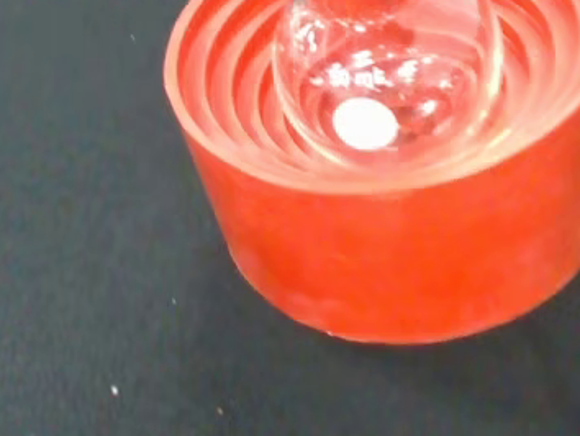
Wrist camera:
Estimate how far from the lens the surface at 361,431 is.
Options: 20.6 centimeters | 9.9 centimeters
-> 20.6 centimeters
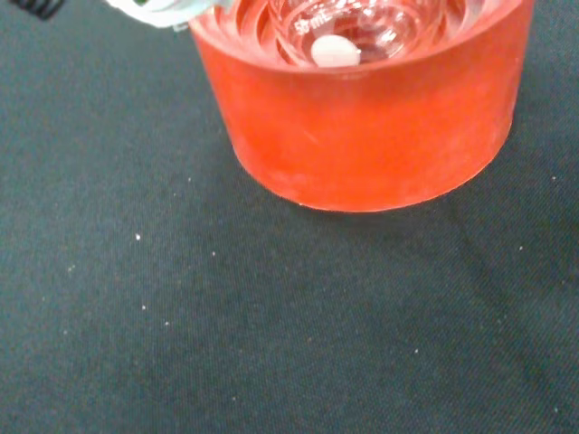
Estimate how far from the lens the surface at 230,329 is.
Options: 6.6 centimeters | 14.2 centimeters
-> 14.2 centimeters
